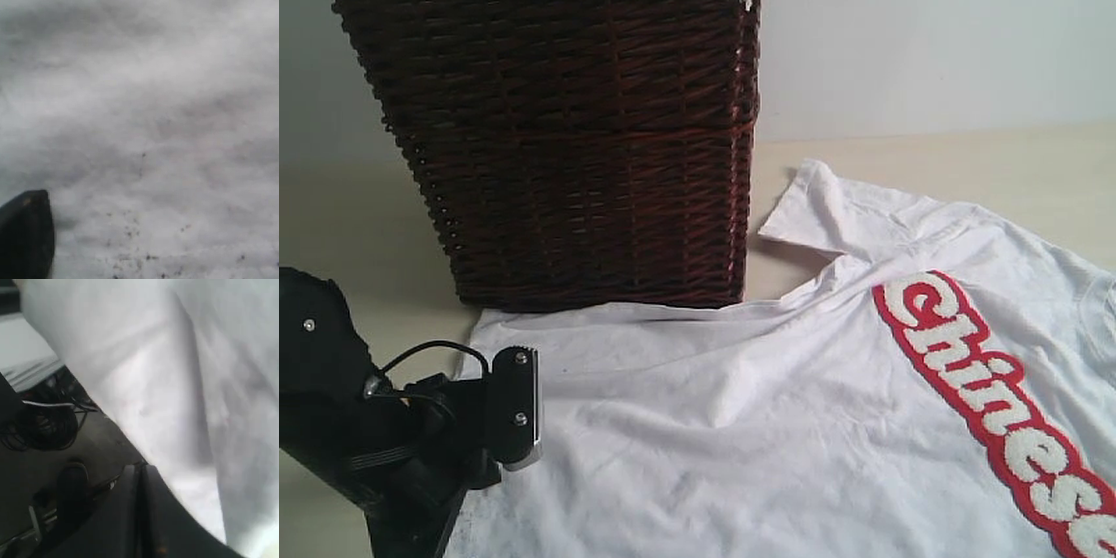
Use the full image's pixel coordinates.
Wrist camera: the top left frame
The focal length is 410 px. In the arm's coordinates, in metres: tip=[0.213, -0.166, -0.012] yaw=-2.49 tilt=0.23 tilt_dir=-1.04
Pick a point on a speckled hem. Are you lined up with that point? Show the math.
Speckled hem: at (179, 267)
Spot straight below the gripper: (199, 210)
Gap right in the picture ~ -0.006 m
Gap up in the picture ~ -0.017 m
Picture right, in the arm's axes = (cos(yaw), sin(yaw)) = (cos(-2.49), sin(-2.49)) = (-0.795, -0.606)
Picture up, in the arm's axes = (-sin(yaw), cos(yaw)) = (0.606, -0.795)
Move = gap right * picture right + gap up * picture up = -0.006 * (-0.795, -0.606) + (-0.017) * (0.606, -0.795) = (-0.006, 0.017) m
Target = tip + move = (0.213, -0.166) + (-0.006, 0.017) = (0.207, -0.149) m
Distance to move = sqrt((-0.006)**2 + 0.017**2) = 0.018 m
Lined up (within 0.02 m)? 0.018 < 0.02, so yes
